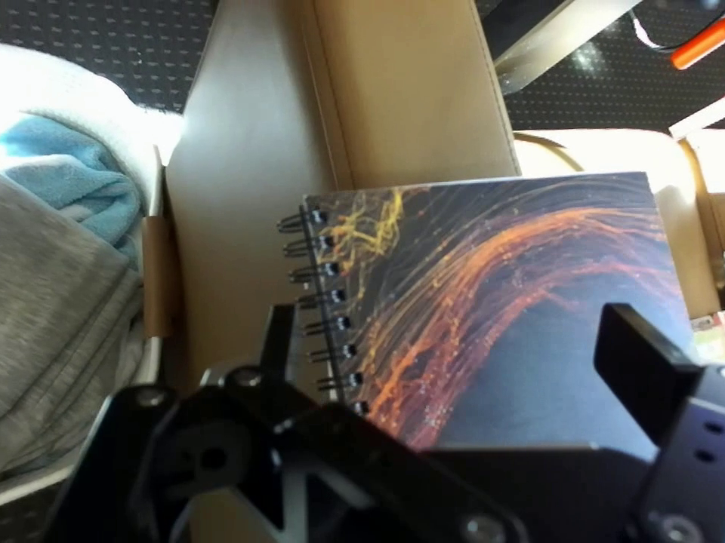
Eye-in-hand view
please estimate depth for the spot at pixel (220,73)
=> roughly 34.2 cm
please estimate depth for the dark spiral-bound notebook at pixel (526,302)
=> roughly 19.1 cm
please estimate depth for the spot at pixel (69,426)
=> roughly 48.7 cm
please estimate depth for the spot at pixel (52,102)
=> roughly 56.8 cm
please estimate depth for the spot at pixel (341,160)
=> roughly 23.0 cm
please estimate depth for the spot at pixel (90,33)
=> roughly 87.6 cm
